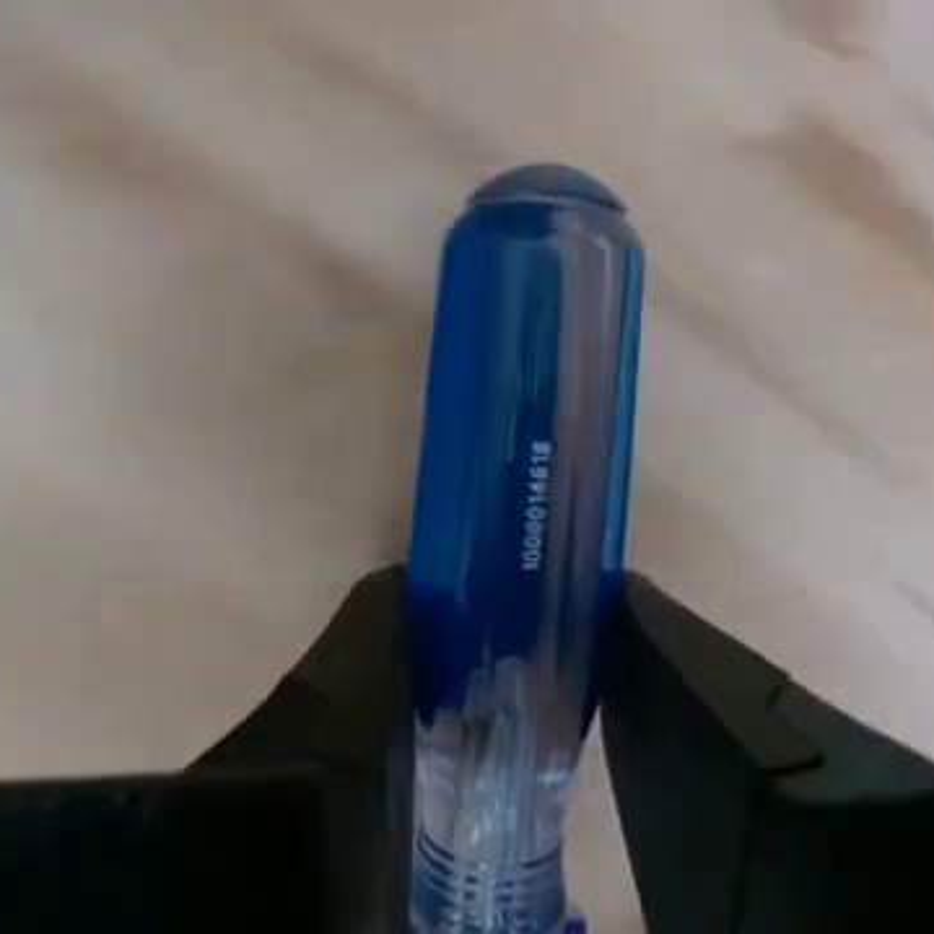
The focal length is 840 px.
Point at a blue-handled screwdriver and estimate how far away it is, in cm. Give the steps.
Pixel: (517, 494)
Edges: (411, 542), (622, 561)
Span in the image = √((622 − 411)² + (561 − 542)²) = 212 px
Real span ≈ 2.3 cm
Depth = focal length × real span / span in the image = 840 × 2.3 / 212 = 9.1 cm
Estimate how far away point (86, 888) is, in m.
0.035
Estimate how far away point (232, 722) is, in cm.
11.5
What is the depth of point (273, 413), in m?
0.110
